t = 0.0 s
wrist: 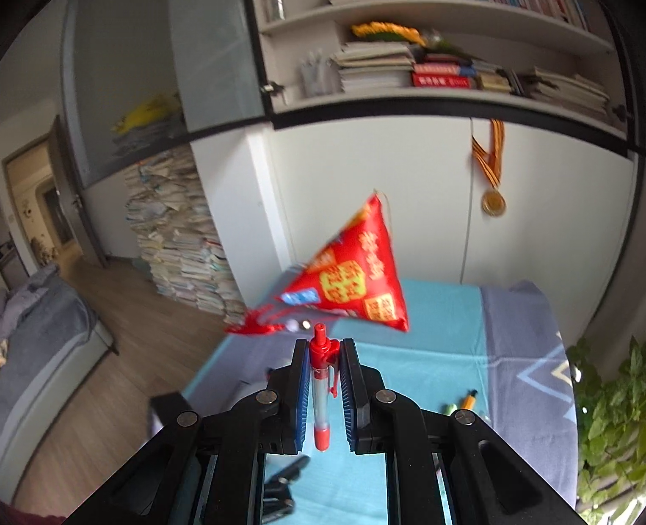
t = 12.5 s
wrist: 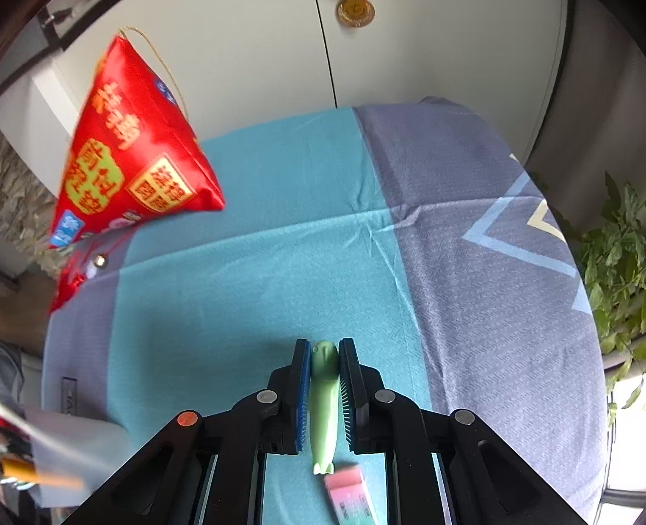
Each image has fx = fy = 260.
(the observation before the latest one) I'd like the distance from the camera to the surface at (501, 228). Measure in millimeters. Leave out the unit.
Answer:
542
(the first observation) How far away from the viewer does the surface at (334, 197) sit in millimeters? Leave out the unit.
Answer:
687
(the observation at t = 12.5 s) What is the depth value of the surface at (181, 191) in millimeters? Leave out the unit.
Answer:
189
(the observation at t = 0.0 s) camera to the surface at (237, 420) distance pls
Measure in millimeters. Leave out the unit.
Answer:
63
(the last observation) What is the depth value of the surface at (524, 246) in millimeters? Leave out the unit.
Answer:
152
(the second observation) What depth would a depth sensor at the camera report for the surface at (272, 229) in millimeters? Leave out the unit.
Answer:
192
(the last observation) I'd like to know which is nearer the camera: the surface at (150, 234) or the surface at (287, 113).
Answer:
surface at (150, 234)
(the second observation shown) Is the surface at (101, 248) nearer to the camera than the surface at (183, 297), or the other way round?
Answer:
surface at (183, 297)
